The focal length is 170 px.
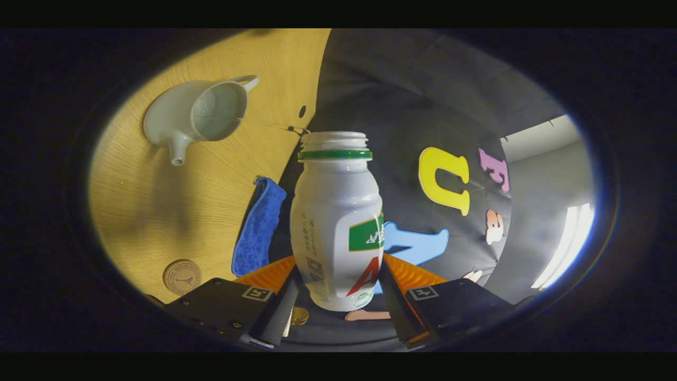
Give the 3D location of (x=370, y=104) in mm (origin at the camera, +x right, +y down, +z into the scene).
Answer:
(150, -482, 596)

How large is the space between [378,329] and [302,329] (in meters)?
0.234

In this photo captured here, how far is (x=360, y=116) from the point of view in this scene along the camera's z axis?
60.4 cm

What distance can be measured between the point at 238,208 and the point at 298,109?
312 millimetres

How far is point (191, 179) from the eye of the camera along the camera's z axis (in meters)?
0.135

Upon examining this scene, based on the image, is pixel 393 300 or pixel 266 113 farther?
pixel 266 113

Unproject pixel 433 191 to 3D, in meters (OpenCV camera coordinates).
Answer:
(0.353, -0.062, 0.544)

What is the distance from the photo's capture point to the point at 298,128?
41.3 centimetres

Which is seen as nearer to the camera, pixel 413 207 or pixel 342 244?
pixel 342 244

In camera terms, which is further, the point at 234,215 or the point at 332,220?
the point at 234,215

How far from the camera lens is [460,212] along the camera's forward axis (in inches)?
21.06

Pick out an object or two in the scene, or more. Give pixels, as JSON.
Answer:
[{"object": "tipped water bottle", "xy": [336, 221]}, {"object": "ceiling light strip", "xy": [563, 245]}]

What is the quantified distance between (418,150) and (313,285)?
701 mm

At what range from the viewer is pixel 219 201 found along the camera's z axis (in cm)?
19.5

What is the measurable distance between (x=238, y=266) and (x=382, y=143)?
645 millimetres

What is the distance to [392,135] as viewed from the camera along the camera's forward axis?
2.023 ft

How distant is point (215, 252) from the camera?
7.74 inches

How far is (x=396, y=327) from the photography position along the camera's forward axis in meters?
0.074
